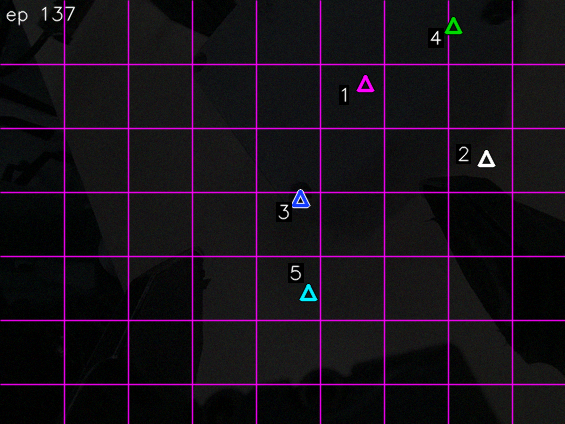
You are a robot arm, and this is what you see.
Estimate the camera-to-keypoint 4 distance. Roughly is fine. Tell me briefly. It's about 8 cm away.
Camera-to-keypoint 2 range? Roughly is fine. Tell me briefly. Looks like 12 cm.
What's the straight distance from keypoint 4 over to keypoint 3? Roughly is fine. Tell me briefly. They're about 6 cm apart.
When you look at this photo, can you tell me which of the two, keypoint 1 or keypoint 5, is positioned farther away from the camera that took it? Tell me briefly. Keypoint 5 lies farther out.
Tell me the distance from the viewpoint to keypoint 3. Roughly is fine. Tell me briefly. Depth: 9 cm.
